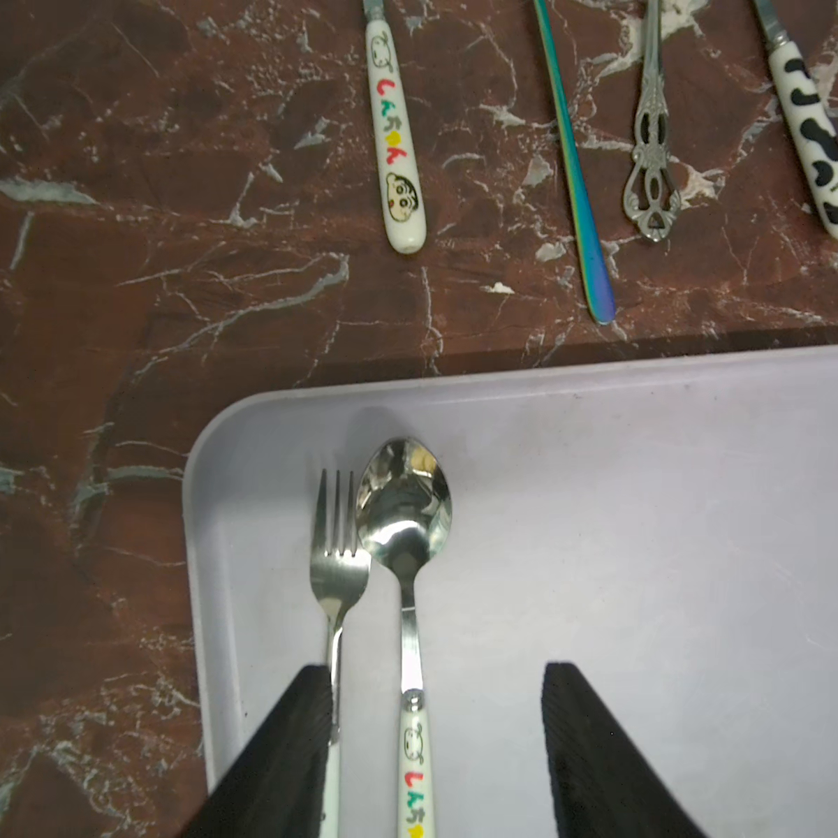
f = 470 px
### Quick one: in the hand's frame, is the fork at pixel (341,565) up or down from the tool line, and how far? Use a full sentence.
For the arm to point straight at the fork at pixel (341,565), its up/down shift in gripper coordinates is 1.8 in down.

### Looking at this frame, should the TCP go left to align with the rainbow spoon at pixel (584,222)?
no

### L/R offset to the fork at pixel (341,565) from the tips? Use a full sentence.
The left-right offset of the fork at pixel (341,565) with respect to the end effector is 1.5 in left.

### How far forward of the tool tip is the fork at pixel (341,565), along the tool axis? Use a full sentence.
For the fingertips to be even with the fork at pixel (341,565), the arm must advance 3.1 in.

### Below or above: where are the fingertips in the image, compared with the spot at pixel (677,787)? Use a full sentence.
The fingertips appear above the spot at pixel (677,787) in the image.

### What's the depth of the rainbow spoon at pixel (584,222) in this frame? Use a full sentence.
Looking through the camera, the rainbow spoon at pixel (584,222) is about 7.7 in away.

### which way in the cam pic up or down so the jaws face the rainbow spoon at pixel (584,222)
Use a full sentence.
In the wrist camera image, pointing straight at the rainbow spoon at pixel (584,222) requires the gripper to move up.

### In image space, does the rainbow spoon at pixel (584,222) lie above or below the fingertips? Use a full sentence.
The rainbow spoon at pixel (584,222) appears above the fingertips in the picture.

